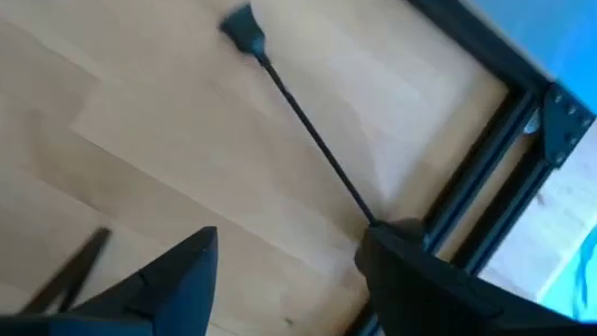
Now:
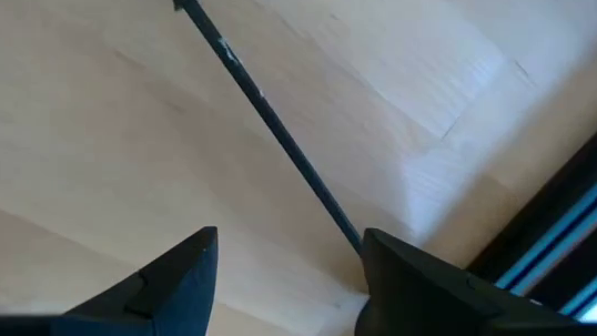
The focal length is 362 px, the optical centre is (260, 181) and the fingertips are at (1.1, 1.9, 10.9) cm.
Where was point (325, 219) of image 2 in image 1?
[333, 185]
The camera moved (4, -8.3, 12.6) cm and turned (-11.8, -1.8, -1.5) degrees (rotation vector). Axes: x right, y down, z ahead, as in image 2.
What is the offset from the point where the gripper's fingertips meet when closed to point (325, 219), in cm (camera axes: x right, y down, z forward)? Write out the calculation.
Same point in image 1: (333, 185)
Lens distortion: small
Without the rotation = (333, 185) rotated by (11.8, 1.8, 1.5) degrees = (347, 111)
Disparity in y = 111 - 219 = -108 px
Pixels from centre = 111 - 181 = -70 px
Depth = (focal length · move down - pixels from centre · move ahead) / disparity = (362 · (-8.3) - (-70) · 12.6) / (-108) = (-3004.6 - (-882)) / (-108) = -2122.6 / (-108) = 19.7 cm
Right of the camera = (x - centre x) · depth / focal length = (325 - 260) · 19.7 / 362 = 3.5 cm
Down from the camera = (y - centre y) · depth / focal length = (219 - 181) · 19.7 / 362 = 2.1 cm
Offset = (right, down, depth) - fingertips = (3.5, 2.1, 19.7) - (1.1, 1.9, 10.9) = (2.4, 0.2, 8.8) cm
If I closed now, would that point be between the fingertips? no
